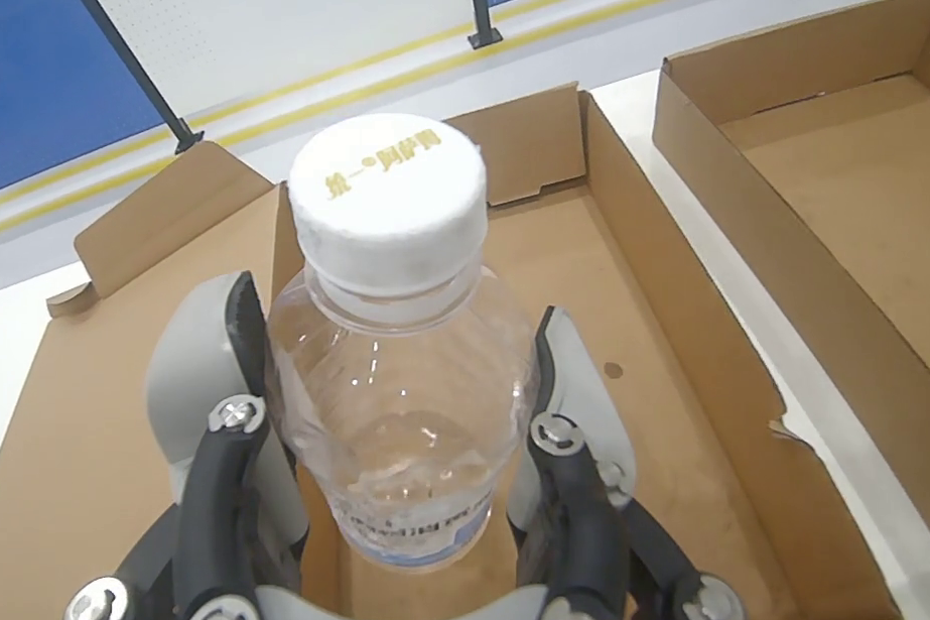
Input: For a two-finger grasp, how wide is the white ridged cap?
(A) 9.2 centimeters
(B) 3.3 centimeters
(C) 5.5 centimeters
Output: B
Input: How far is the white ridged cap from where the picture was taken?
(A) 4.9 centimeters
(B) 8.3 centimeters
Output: B
